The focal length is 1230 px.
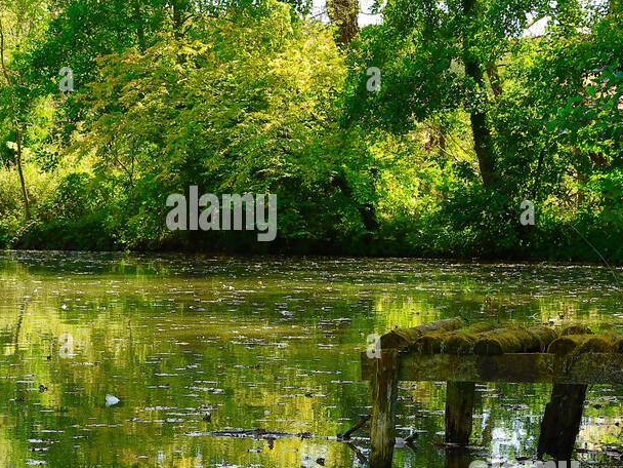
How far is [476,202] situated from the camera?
26.8 m

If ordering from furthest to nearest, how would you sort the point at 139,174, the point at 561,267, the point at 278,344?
the point at 139,174 > the point at 561,267 > the point at 278,344

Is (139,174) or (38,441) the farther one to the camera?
(139,174)

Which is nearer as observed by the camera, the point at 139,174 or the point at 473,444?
the point at 473,444

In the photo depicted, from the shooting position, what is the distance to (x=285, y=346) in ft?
39.2

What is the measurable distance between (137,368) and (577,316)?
18.6 ft

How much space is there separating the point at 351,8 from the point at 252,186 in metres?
7.29

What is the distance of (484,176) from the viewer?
26.7 metres

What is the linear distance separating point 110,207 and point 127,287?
11976 mm

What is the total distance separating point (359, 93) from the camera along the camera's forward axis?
26327 millimetres

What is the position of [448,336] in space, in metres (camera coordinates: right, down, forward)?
(0.72, 0.54, 6.54)

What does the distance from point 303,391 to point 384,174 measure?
20.4 meters

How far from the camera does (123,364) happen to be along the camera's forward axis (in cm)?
1059

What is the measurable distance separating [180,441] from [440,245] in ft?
67.7

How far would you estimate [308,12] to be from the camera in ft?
109

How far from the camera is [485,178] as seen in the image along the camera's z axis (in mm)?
26658

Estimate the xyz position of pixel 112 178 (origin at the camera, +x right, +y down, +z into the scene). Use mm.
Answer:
(-5060, -1420, 30986)

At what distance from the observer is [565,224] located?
25663 mm

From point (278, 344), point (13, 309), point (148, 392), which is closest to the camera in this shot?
point (148, 392)

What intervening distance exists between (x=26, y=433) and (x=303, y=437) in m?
1.70

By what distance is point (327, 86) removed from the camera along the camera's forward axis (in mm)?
28750

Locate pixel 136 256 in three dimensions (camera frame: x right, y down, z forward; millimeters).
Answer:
(-4224, 532, 29515)

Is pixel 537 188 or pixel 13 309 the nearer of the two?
pixel 13 309
